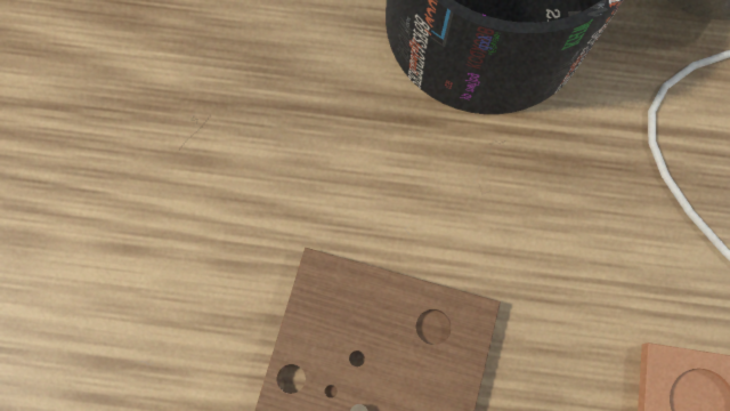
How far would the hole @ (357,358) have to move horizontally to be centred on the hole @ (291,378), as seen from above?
About 3 cm.
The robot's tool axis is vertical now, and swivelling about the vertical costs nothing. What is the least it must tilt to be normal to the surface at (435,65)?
About 89 degrees.
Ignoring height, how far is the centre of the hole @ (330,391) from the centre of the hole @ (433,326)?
About 6 cm.
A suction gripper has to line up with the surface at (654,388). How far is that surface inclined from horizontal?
About 0 degrees.
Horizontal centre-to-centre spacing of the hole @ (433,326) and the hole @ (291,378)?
About 7 cm.
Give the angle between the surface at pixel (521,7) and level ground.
About 0 degrees.
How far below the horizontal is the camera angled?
About 75 degrees.
